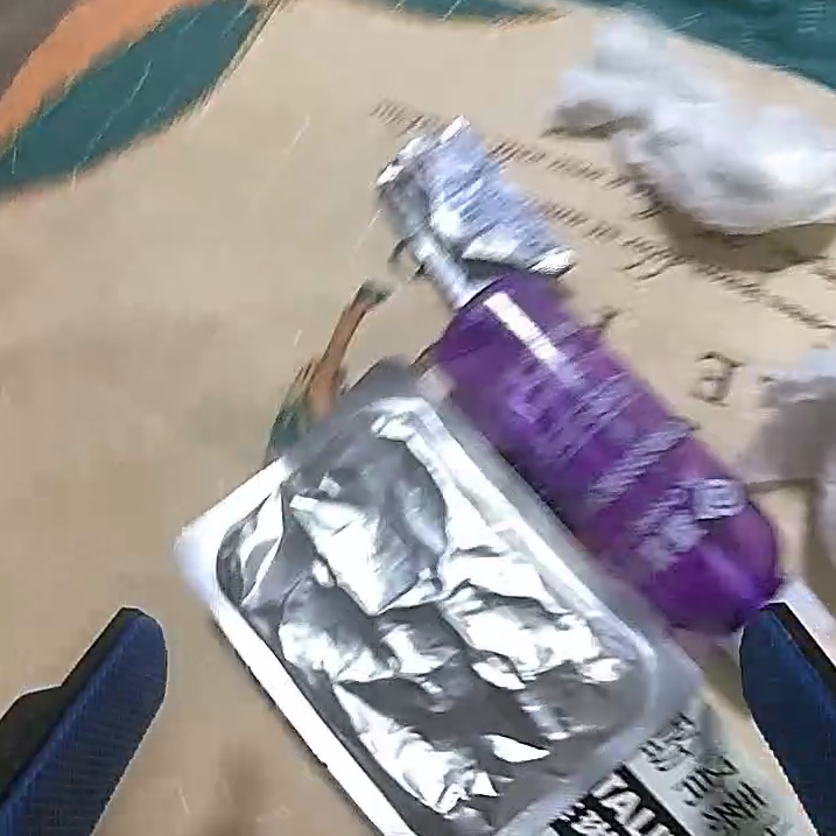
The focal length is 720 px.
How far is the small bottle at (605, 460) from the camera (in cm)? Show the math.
Physical span ≈ 3.1 cm
Endpoints: (554, 508), (664, 408)
Apparent span = √((664 - 554)² + (508 - 408)²) = 149 px
Depth = focal length · physical span / apparent span = 720 · 3.1 / 149 = 15.0 cm
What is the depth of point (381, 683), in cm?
13.4
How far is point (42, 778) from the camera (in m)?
0.07
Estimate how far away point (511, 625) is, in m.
0.13
